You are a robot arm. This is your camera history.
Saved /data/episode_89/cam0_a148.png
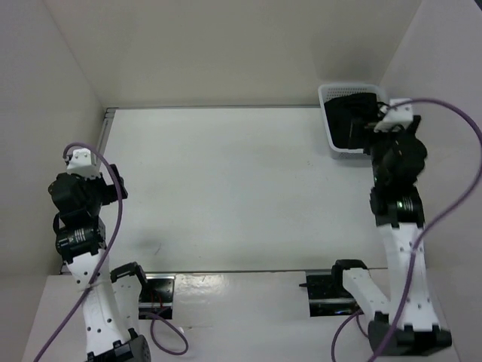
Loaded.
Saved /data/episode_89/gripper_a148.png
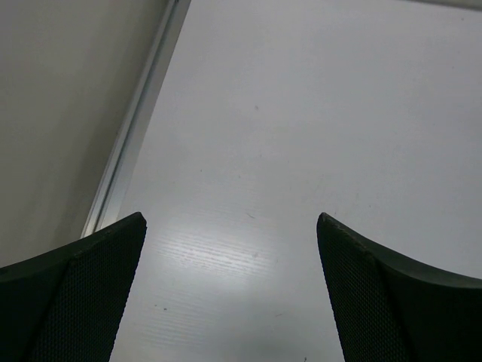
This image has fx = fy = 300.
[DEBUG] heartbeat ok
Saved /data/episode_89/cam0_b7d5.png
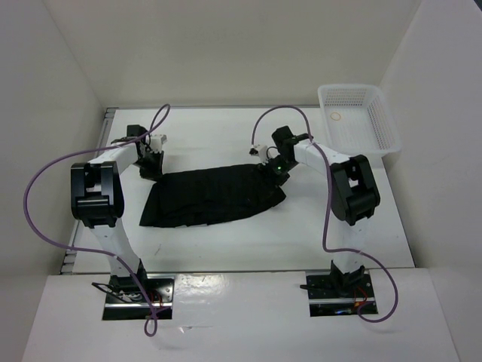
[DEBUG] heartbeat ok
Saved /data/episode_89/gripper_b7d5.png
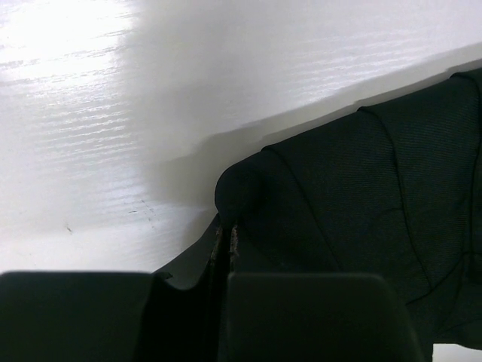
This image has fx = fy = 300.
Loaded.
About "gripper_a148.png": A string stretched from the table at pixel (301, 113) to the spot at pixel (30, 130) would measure 14 in.
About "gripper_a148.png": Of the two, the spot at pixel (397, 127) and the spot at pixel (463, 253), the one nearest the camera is the spot at pixel (463, 253).
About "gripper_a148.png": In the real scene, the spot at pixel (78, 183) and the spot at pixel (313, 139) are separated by 14 in, point to point.
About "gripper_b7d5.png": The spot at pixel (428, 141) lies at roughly 6 in from the camera.
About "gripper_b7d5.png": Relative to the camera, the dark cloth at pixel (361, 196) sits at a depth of 6 in.
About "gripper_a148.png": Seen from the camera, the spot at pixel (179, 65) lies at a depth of 19 in.
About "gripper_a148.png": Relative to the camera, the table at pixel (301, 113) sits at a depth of 18 in.
